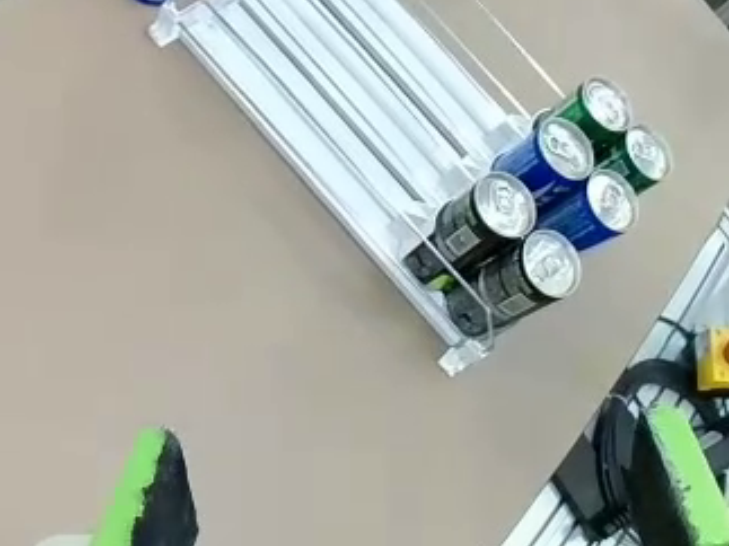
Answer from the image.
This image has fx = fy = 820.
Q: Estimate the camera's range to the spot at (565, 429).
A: Approx. 27.3 inches
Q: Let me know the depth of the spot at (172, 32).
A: Approx. 25.3 inches
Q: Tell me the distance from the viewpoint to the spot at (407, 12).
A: Approx. 30.4 inches
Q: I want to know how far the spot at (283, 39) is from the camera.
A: Approx. 27.2 inches
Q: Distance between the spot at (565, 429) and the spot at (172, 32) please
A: Approx. 18.7 inches
